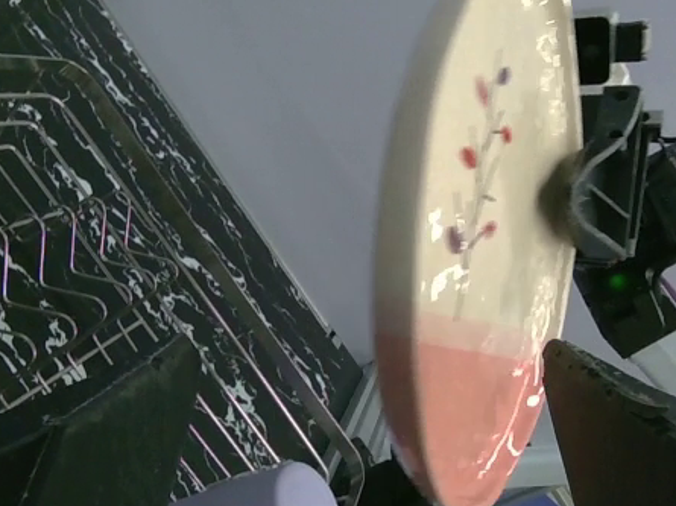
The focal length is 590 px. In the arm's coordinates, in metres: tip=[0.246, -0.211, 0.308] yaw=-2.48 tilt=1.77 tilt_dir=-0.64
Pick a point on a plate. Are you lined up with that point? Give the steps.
Plate: pixel (474, 268)
Where the gripper would land, going straight down: (372, 349)
Offset right in the picture ≈ 0.026 m
Offset up in the picture ≈ 0.055 m
Picture right, in the arm's axes = (cos(yaw), sin(yaw)) = (cos(-2.48), sin(-2.48)) = (-0.789, -0.614)
Picture up, in the arm's axes = (-sin(yaw), cos(yaw)) = (0.614, -0.789)
Move = offset right × picture right + offset up × picture up = 0.026 × (-0.789, -0.614) + 0.055 × (0.614, -0.789) = (0.013, -0.059) m
Target = tip + move = (0.246, -0.211) + (0.013, -0.059) = (0.259, -0.270) m
Length of the move = √(0.013² + (-0.059)²) = 0.060 m
Lined up (within 0.02 m)? 0.060 ≥ 0.02, so no
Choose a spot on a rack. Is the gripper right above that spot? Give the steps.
Rack: pixel (52, 233)
Where the gripper would land, going straight down: (372, 349)
Offset right in the picture ≈ -0.060 m
Offset up in the picture ≈ 0.319 m
Picture right, in the arm's axes = (cos(yaw), sin(yaw)) = (cos(-2.48), sin(-2.48)) = (-0.789, -0.614)
Picture up, in the arm's axes = (-sin(yaw), cos(yaw)) = (0.614, -0.789)
Move = offset right × picture right + offset up × picture up = -0.060 × (-0.789, -0.614) + 0.319 × (0.614, -0.789) = (0.243, -0.215) m
Target = tip + move = (0.246, -0.211) + (0.243, -0.215) = (0.489, -0.426) m
Length of the move = √(0.243² + (-0.215)²) = 0.324 m
Lined up (within 0.02 m)? 0.324 ≥ 0.02, so no
